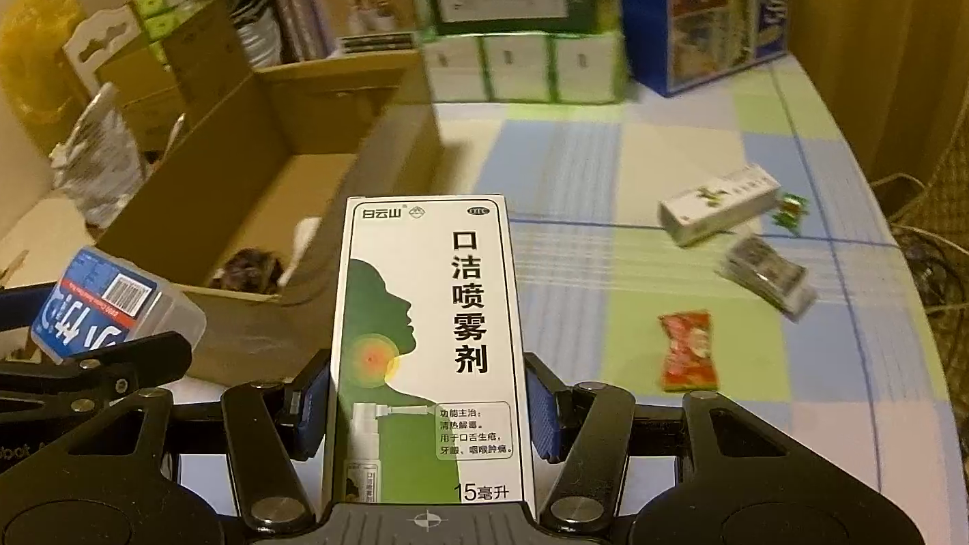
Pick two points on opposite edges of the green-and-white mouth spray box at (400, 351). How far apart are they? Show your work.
Physical size ≈ 4.9 cm
Edges: (332, 350), (522, 354)
Apparent size = √((522 - 332)² + (354 - 350)²) = 190 px
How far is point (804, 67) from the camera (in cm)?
65.6
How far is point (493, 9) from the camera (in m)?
0.564
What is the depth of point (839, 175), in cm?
42.6
